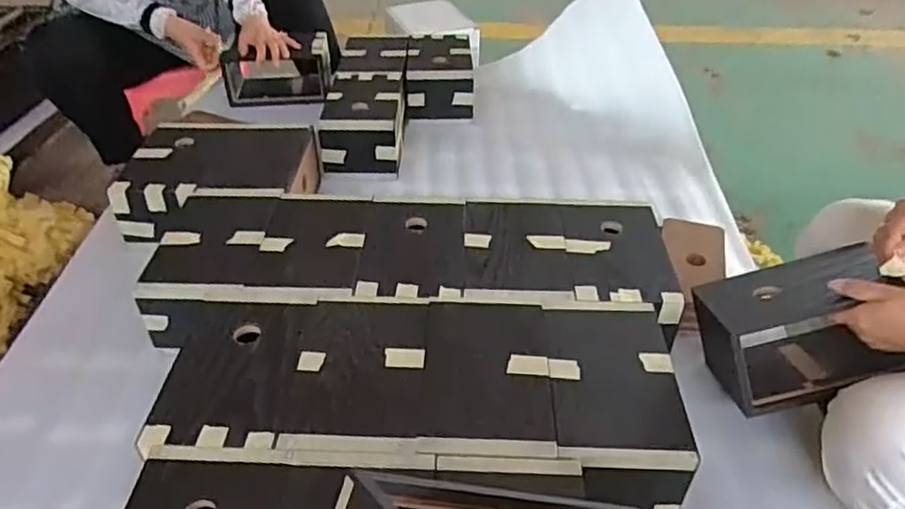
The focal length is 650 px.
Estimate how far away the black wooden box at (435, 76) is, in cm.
143.1
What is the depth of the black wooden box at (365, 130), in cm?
125.6
